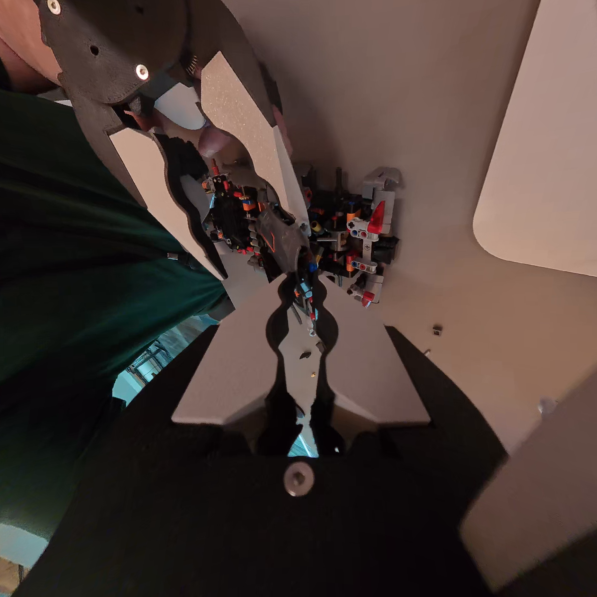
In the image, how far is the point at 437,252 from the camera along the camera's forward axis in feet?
0.703

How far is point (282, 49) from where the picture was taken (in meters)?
0.200

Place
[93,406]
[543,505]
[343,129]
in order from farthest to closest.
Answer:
[93,406], [343,129], [543,505]

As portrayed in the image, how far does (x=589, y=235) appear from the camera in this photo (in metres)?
0.151

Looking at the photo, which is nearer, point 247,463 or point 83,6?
point 247,463

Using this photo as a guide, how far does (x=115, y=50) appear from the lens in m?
0.128

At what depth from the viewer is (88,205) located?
294 mm

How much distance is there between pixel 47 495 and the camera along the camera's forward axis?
10.05 inches

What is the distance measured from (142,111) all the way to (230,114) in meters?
0.049

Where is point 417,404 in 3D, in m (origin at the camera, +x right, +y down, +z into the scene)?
(0.031, 0.028, 0.067)

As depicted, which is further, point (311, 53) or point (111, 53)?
point (311, 53)

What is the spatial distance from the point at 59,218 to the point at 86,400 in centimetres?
20.4

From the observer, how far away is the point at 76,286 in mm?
285

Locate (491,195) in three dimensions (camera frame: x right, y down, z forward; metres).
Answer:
(0.127, -0.068, 0.169)

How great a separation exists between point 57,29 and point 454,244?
10.42 inches

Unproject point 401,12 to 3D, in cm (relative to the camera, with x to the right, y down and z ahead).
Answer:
(6.0, -16.6, 15.0)

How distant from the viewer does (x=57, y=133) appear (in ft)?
0.950

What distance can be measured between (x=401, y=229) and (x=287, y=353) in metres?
0.332

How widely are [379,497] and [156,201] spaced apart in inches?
7.14

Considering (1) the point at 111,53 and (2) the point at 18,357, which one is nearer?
(1) the point at 111,53

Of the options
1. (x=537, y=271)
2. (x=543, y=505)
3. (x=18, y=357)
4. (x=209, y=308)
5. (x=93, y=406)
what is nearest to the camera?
(x=543, y=505)

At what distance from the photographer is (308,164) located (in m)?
0.237

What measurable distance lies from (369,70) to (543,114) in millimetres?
106
